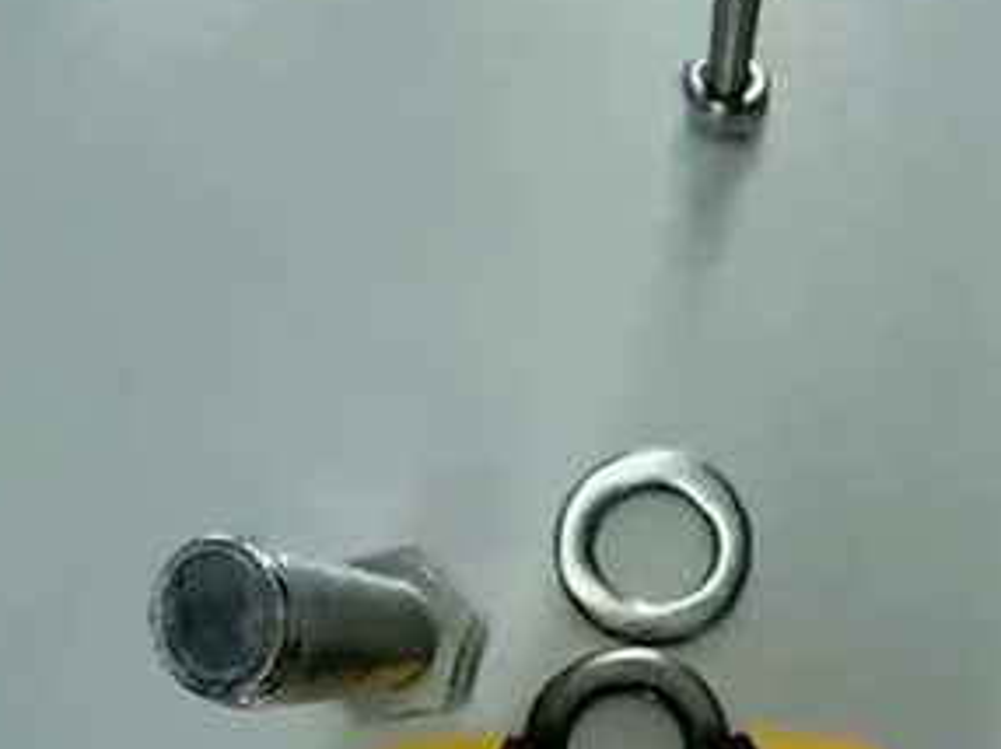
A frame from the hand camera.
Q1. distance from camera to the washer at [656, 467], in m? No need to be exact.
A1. 0.14 m.

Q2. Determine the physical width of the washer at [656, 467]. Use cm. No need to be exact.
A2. 4 cm.

